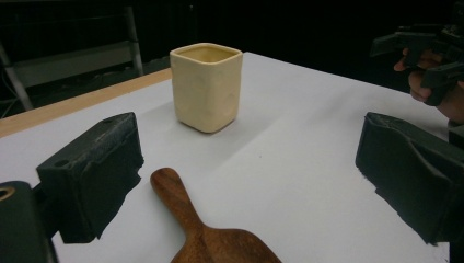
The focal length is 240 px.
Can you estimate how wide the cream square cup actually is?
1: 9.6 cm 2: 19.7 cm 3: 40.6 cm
1
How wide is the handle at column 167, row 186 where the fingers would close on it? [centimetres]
2.2 cm
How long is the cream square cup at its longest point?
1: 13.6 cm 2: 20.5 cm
1
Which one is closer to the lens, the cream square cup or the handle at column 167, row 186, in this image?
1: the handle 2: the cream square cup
1
